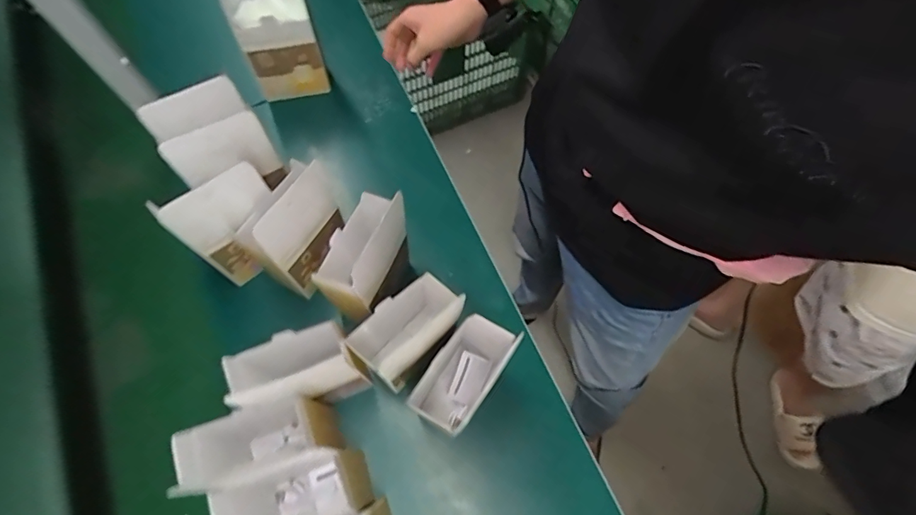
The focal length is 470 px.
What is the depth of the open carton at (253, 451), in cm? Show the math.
Endpoints: (167, 493), (342, 436)
True size ~ 21.6 cm
Size in pixels = sqrt((342 - 167)**2 + (493 - 436)**2) = 184 px
Distance = focal length * true size / size in pixels = 470 * 21.6 / 184 = 55.2 cm
